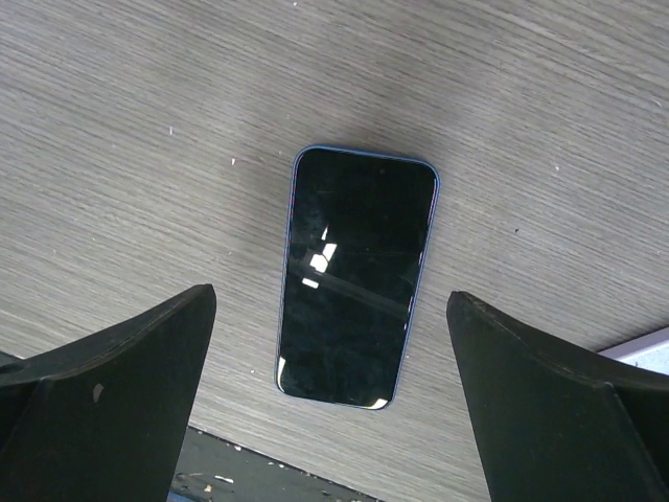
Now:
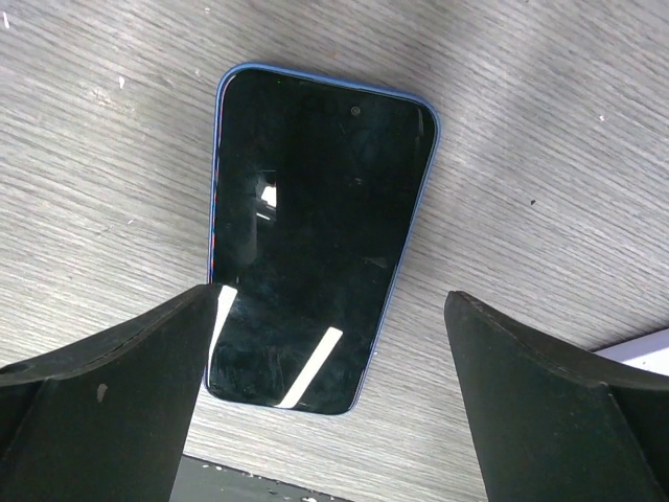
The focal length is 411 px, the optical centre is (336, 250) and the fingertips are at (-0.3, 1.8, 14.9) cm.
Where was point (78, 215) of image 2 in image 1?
[196, 250]
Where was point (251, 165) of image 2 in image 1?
[313, 210]
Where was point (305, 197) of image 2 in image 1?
[349, 230]
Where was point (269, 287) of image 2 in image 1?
[325, 297]
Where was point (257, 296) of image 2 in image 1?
[316, 305]
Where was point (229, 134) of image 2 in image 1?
[300, 189]
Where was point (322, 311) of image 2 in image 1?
[364, 316]
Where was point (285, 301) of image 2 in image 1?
[337, 309]
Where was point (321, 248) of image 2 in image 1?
[362, 267]
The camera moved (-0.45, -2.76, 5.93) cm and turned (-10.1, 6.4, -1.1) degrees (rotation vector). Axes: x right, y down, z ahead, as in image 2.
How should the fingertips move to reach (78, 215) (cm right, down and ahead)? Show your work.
Same point in image 1: (196, 250)
Lens distortion: small
Corrected for the turn = (196, 250) rotated by (10.1, -6.4, 1.1) degrees = (140, 172)
Shift in x = 140 - 78 = 62 px
Pixels from centre = 140 - 336 = -196 px
Depth = (focal length × move right - pixels from centre × move ahead) / shift = (411 × (-0.45) - (-196) × 5.93) / 62 = (-184.95 - (-1162.28)) / 62 = 977.33 / 62 = 15.8 cm
Right of the camera ≈ -10.1 cm
Down from the camera ≈ -1.3 cm
Offset = (right, down, depth) - fingertips = (-10.1, -1.3, 15.8) - (-0.3, 1.8, 14.9) = (-9.8, -3.1, 0.9) cm
Between the fingers? no
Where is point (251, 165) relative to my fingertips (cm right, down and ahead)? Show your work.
Same point in image 1: (313, 210)
Lens distortion: small
Corrected for the turn = (313, 210) rotated by (10.1, -6.4, 1.1) degrees = (266, 133)
Shift in y = 133 - 165 = -32 px
Pixels from centre = 133 - 250 = -117 px
Depth = (focal length × move down - pixels from centre × move ahead) / shift = (411 × (-2.76) - (-117) × 5.93) / (-32) = (-1134.36 - (-693.81)) / (-32) = -440.55 / (-32) = 13.8 cm
Right of the camera = (x - centre x) × depth / focal length = (251 - 336) × 13.8 / 411 = -2.9 cm
Down from the camera = (y - centre y) × depth / focal length = (165 - 250) × 13.8 / 411 = -2.9 cm
Offset = (right, down, depth) - fingertips = (-2.9, -2.9, 13.8) - (-0.3, 1.8, 14.9) = (-2.6, -4.7, -1.1) cm
Between the fingers? no
